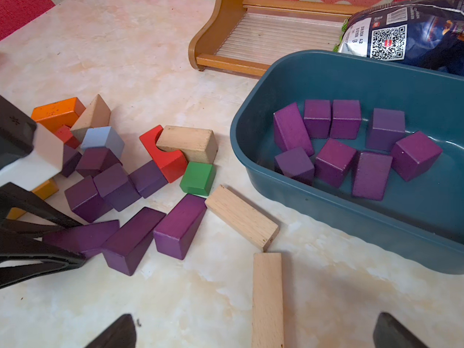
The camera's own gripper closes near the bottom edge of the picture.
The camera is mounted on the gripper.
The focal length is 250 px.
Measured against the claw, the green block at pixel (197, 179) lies left.
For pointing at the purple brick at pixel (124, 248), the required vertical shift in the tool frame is down.
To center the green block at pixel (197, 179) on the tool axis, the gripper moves 6 centimetres to the left and 2 centimetres down.
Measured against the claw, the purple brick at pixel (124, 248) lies left.
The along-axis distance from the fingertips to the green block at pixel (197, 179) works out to 18 centimetres.
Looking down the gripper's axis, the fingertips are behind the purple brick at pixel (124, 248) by 11 centimetres.
